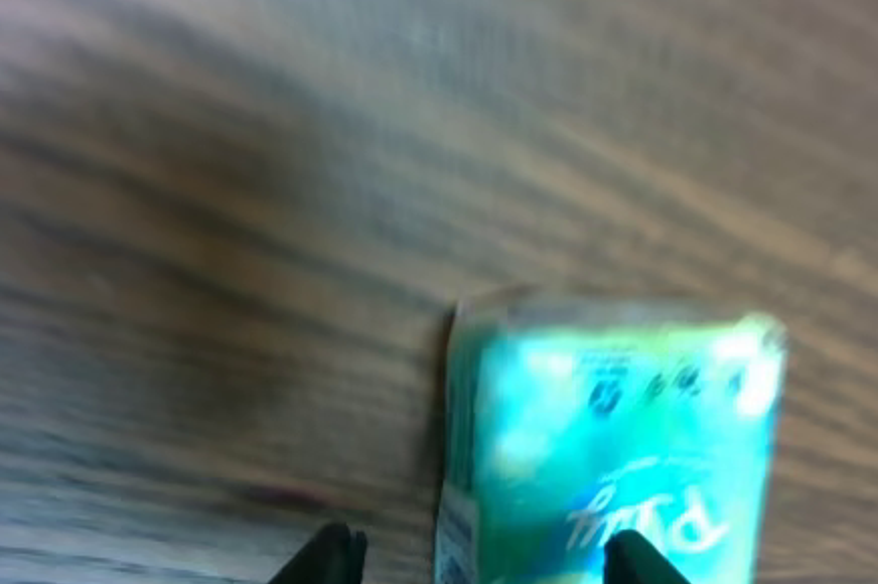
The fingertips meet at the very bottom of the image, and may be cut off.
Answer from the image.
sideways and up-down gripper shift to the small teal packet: Right by 0.6 inches / up by 0.9 inches.
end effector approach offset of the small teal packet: 0.4 inches.
